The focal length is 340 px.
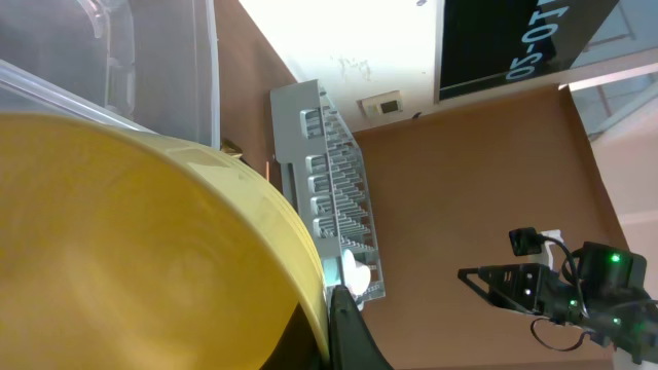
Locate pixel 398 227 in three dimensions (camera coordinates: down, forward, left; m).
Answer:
(0.141, 1.130, -0.232)

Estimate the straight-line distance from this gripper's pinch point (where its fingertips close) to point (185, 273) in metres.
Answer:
0.063

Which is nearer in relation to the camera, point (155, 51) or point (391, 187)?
point (155, 51)

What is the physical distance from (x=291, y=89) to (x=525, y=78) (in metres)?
0.858

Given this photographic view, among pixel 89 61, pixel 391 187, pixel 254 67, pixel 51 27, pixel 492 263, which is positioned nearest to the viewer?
pixel 51 27

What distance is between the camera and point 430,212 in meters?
1.118

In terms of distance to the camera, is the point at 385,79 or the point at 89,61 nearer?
the point at 89,61

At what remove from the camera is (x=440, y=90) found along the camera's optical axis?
1080mm

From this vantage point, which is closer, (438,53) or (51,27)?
(51,27)

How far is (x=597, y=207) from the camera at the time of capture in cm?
99.9

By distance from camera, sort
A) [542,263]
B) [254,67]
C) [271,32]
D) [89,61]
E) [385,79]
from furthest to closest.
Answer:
[385,79]
[271,32]
[254,67]
[542,263]
[89,61]

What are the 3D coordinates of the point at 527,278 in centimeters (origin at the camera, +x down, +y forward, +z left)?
(12.5, 44.7, -26.8)

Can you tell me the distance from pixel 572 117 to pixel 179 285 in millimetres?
1315

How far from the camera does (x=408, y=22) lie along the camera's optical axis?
741 mm

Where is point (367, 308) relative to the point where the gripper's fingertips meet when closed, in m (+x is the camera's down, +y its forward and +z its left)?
(0.367, 0.989, -0.124)

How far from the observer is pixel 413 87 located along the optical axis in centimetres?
102.3

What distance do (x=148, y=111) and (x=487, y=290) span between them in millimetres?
559

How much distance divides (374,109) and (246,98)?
63.6 cm

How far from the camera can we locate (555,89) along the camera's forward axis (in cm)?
112.7

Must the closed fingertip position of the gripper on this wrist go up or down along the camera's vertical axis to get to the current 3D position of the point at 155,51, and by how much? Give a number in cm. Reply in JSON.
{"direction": "up", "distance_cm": 14.9}

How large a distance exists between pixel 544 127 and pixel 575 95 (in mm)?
184

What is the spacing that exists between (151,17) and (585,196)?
1.204 metres

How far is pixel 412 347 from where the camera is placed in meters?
1.022

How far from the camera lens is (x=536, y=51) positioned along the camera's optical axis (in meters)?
0.963

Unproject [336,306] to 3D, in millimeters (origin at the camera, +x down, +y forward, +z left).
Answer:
(28, 78, -2)

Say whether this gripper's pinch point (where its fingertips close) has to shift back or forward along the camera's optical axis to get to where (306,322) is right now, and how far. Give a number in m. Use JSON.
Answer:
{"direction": "back", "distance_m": 0.025}

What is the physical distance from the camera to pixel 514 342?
3.118ft
